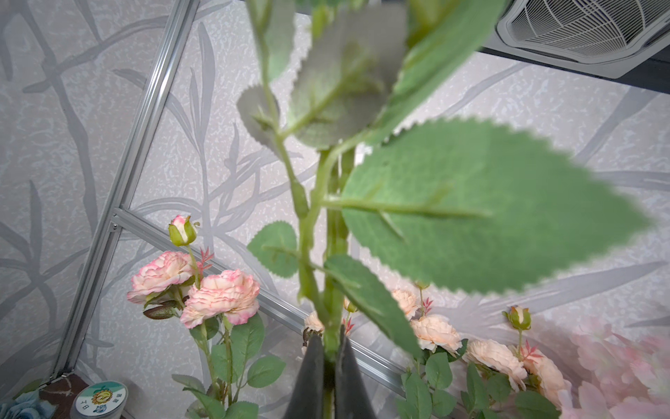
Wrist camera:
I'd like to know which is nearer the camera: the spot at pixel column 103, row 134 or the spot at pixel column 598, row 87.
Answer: the spot at pixel column 598, row 87
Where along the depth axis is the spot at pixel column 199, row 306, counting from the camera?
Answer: 8.4 inches
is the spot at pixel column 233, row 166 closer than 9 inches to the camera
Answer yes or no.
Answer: no
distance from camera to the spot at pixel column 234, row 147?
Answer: 21.4 inches
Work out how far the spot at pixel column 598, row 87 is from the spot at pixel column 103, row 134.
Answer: 37.8 inches
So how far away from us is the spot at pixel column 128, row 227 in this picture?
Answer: 21.7 inches
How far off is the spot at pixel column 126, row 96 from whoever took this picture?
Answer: 21.3 inches
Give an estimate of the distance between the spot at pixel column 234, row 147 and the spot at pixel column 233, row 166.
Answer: 1.6 inches
